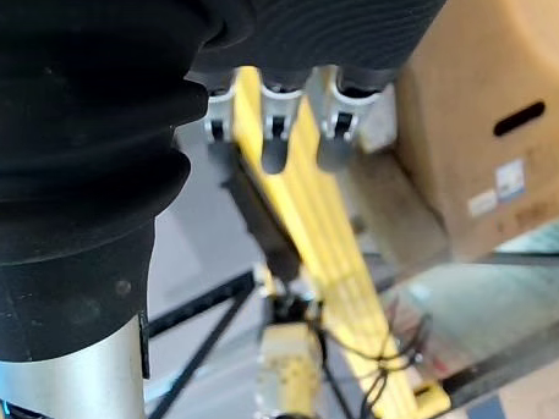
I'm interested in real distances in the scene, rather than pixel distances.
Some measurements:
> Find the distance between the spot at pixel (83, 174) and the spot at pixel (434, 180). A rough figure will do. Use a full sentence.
The estimated distance from the spot at pixel (434, 180) to the spot at pixel (83, 174) is 0.64 meters.
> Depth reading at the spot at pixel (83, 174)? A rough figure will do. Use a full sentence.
The camera depth at the spot at pixel (83, 174) is 0.06 meters.
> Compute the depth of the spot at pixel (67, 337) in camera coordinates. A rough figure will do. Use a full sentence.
Seen from the camera, the spot at pixel (67, 337) lies at a depth of 0.07 meters.
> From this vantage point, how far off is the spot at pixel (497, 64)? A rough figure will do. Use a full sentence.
In this image, the depth of the spot at pixel (497, 64) is roughly 0.57 meters.
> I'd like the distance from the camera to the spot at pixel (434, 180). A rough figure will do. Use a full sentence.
The z-distance from the camera to the spot at pixel (434, 180) is 0.63 meters.
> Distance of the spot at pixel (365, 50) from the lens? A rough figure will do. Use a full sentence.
The camera is separated from the spot at pixel (365, 50) by 0.10 meters.
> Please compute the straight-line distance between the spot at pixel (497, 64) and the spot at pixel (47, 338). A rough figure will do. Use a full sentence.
Going straight from the spot at pixel (497, 64) to the spot at pixel (47, 338) covers 0.65 meters.
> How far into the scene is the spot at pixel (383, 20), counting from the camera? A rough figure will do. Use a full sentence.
The distance between the lens and the spot at pixel (383, 20) is 0.09 meters.
